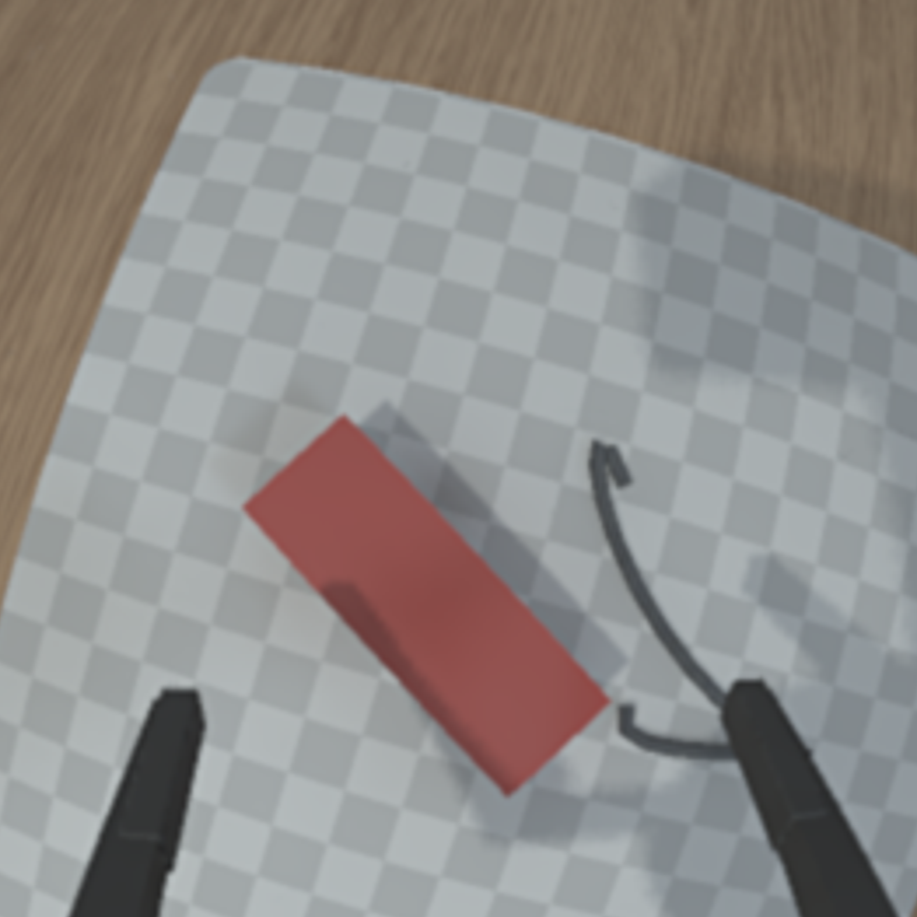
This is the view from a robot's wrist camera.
[request] What's the left-right separation from the fingertips to the block at <425, 607>? Use m. Leave out the unit. Positive means right.
[reply] -0.004
[request] Straight-line distance, gripper fingertips to the point at <323, 159>? Use m. Leave out the unit.
[reply] 0.184
[request] Robot, how far forward along the approach axis is the block at <425, 607> from your fingertips? Use m. Leave out the unit.
[reply] 0.056
[request] which way to nudge the arm for the point at <593, 579>, left or right
[reply] right
[request] How far must the end effector move forward until its tips are level with the point at <593, 579>? Use m. Leave out the unit.
[reply] 0.082
